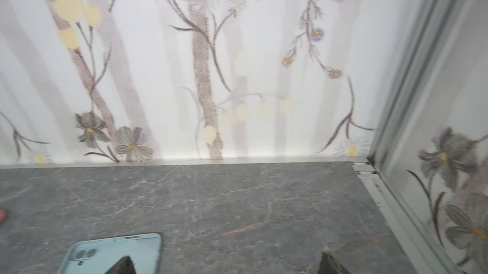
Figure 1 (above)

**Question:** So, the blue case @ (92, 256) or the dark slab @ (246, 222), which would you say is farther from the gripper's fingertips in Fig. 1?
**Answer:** blue case

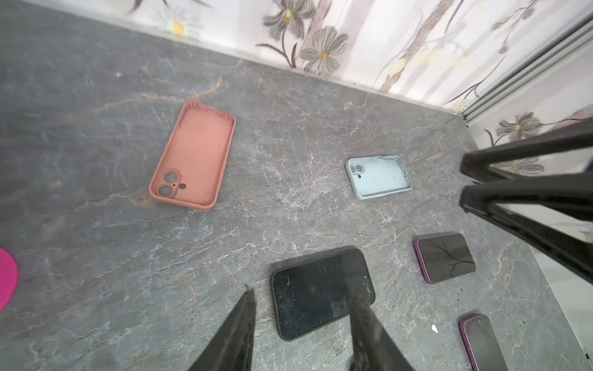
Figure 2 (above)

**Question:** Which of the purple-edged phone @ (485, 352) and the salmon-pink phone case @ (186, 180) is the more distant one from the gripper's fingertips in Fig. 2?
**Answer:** purple-edged phone

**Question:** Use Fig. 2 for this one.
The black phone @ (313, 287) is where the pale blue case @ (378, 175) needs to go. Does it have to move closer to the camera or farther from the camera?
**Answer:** closer

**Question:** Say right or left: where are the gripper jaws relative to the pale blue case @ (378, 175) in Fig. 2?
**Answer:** left

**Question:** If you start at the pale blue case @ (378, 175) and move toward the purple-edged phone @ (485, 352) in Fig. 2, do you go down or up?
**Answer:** down

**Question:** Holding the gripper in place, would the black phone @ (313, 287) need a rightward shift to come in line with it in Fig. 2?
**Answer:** no

